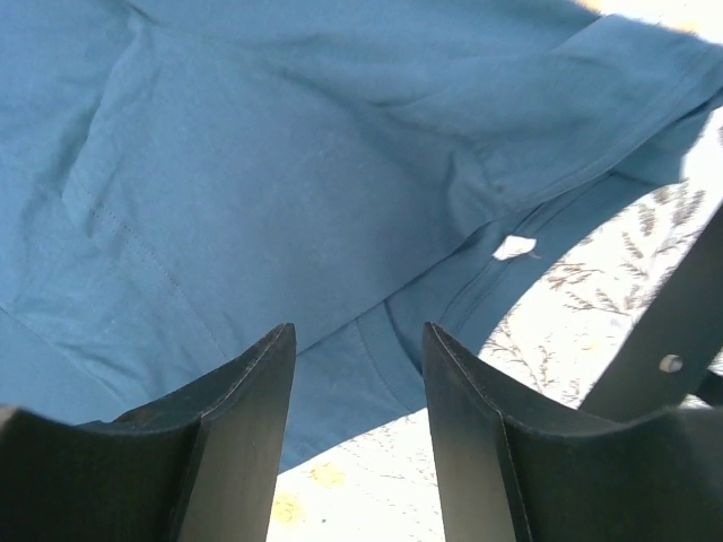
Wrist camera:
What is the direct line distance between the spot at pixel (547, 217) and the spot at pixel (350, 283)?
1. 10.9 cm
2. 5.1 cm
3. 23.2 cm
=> 1. 10.9 cm
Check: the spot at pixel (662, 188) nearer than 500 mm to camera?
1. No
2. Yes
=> 2. Yes
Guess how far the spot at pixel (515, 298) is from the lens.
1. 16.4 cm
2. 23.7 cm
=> 2. 23.7 cm
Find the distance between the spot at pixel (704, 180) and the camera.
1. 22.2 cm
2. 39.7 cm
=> 1. 22.2 cm
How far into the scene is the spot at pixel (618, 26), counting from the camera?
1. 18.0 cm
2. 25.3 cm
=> 1. 18.0 cm
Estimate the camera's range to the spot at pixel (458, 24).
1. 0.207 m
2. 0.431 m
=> 1. 0.207 m
